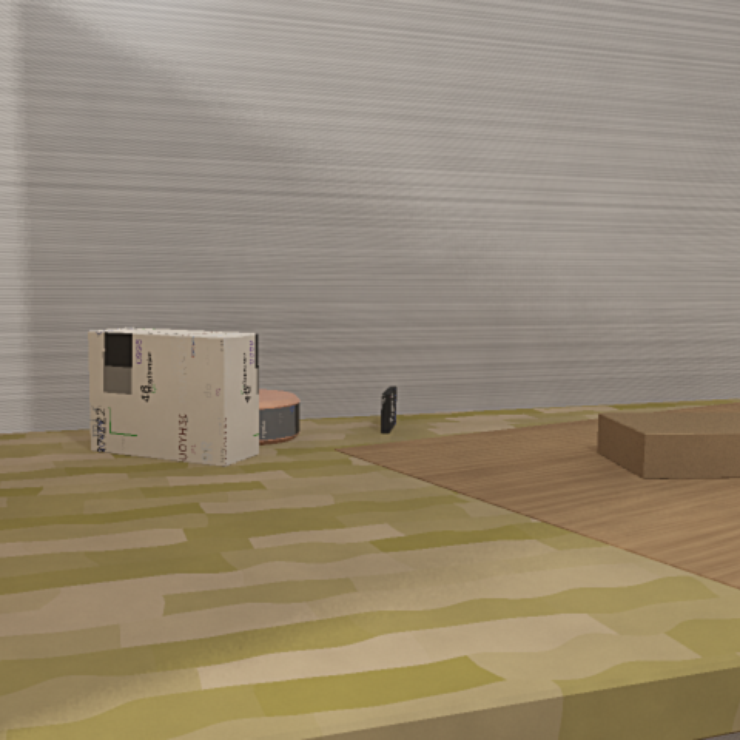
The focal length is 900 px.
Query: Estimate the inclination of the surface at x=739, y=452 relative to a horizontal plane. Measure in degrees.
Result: 90°
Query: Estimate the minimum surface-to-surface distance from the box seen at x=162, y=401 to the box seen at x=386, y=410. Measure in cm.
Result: 13.2cm
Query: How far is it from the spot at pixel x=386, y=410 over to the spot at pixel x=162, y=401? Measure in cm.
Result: 20.2cm
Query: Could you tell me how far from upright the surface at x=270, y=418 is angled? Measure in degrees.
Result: 0°
